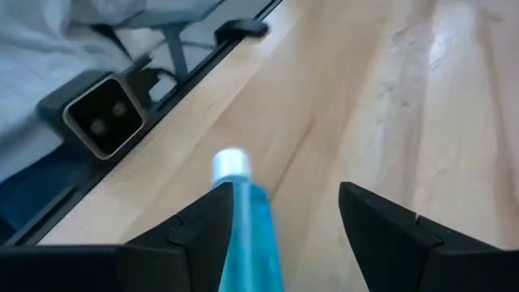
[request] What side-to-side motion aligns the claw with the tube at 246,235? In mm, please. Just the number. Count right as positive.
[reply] -17
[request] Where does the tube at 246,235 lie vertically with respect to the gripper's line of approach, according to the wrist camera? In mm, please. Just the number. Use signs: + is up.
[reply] -25
